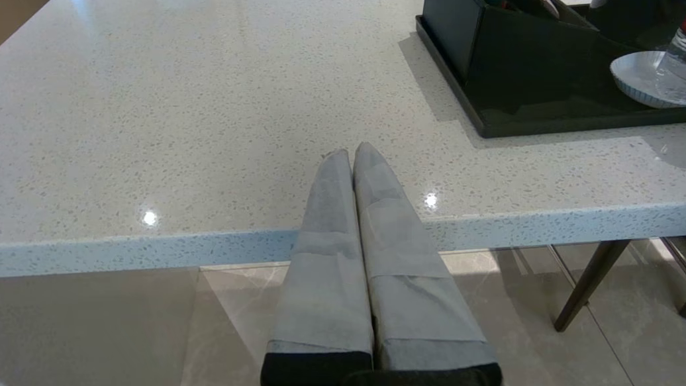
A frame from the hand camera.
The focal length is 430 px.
extra depth of the point at (296, 61) over the point at (140, 240) = 0.199 m
the point at (193, 145) depth from viewpoint = 0.373 m
the point at (352, 81) z-depth = 0.464 m
